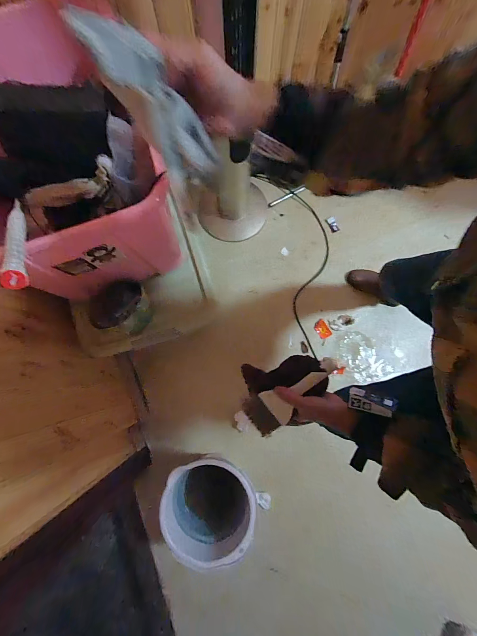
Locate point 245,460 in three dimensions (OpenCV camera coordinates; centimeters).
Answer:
(3.1, 60.3, 113.8)

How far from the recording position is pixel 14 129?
0.501 metres

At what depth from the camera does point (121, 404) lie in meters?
0.909

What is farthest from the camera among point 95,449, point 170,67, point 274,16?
point 274,16

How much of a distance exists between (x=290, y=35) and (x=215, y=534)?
65.47 inches

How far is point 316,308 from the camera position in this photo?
1.176 m

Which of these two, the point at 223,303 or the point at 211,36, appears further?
the point at 223,303

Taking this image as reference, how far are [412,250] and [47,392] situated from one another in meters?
1.372

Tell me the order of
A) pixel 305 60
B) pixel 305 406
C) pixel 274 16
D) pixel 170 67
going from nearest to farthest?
1. pixel 170 67
2. pixel 305 406
3. pixel 274 16
4. pixel 305 60

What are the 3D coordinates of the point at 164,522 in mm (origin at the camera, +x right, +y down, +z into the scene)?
(-233, 644, 846)

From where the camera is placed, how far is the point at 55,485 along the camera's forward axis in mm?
581

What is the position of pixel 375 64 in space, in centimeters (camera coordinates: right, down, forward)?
(53.7, -99.3, 105.3)

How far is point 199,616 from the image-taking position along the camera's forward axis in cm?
100.3

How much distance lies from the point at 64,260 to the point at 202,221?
0.746 metres

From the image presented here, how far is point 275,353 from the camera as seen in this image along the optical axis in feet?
3.638

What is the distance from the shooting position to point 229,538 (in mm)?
855

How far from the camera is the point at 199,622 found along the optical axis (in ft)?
3.221

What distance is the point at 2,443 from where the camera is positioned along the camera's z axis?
47.2 centimetres

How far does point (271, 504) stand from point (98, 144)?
1219 millimetres

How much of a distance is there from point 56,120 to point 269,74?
2.783ft

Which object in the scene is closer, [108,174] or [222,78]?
[222,78]

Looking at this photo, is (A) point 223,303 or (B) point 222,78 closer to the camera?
(B) point 222,78

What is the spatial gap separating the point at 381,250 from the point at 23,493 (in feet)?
4.529
